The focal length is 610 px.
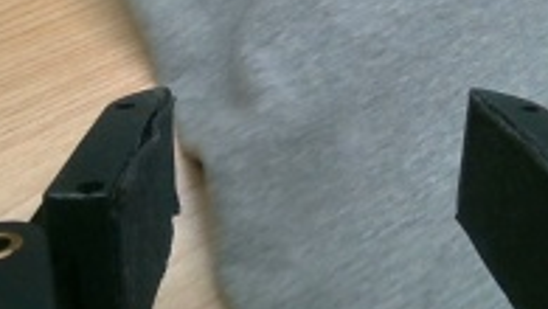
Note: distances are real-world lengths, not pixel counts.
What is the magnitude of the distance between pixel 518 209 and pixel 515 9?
0.12 m

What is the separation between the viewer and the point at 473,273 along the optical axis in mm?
157

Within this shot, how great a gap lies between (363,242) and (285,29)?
5.9cm

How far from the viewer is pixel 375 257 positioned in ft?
0.51

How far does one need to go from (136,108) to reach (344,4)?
88 millimetres

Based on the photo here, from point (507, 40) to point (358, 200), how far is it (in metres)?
0.07

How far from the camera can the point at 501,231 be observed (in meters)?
0.09

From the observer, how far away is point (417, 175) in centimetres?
16.6

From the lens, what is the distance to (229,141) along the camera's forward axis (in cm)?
15.3

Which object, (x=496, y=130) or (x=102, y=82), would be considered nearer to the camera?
(x=496, y=130)

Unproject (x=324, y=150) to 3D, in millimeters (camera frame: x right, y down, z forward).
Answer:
(13, -1, 158)

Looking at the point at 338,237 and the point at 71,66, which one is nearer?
the point at 338,237

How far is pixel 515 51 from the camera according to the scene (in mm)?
186

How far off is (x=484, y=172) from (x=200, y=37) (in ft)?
0.34

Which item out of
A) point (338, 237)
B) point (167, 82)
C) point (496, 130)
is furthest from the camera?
point (167, 82)

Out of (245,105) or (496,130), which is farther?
(245,105)

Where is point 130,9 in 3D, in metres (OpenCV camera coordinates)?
(-0.046, -0.047, 0.193)

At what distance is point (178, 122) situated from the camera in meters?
0.17

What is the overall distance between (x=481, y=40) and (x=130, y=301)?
141 mm

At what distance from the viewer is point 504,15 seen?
18.5 centimetres

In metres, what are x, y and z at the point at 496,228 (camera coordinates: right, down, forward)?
(0.032, 0.011, 0.090)

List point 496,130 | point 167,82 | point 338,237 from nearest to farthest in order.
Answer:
point 496,130, point 338,237, point 167,82

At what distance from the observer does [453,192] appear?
0.17 meters
